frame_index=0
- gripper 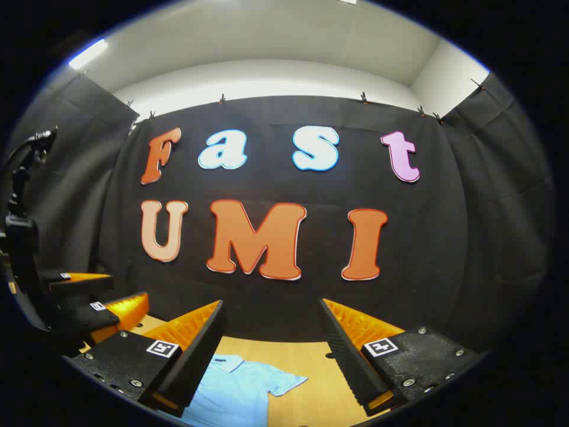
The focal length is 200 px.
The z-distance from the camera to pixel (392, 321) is 0.626 m.
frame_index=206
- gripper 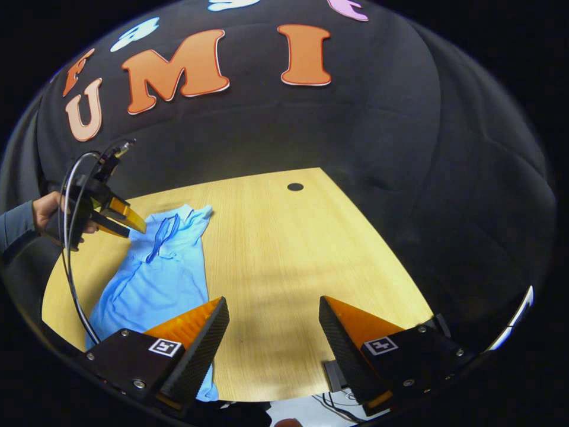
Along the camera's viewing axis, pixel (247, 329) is 0.240 m out.
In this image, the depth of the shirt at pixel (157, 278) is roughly 0.306 m.
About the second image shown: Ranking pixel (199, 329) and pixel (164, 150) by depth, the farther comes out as pixel (164, 150).
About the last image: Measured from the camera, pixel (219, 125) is 0.538 m away.
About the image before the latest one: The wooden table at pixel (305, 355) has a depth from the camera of 0.563 m.
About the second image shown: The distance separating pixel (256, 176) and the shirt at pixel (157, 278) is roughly 0.548 m.
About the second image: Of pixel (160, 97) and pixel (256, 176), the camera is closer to pixel (160, 97).
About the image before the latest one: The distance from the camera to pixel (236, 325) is 0.642 m.
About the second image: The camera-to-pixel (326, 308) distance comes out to 0.128 m.
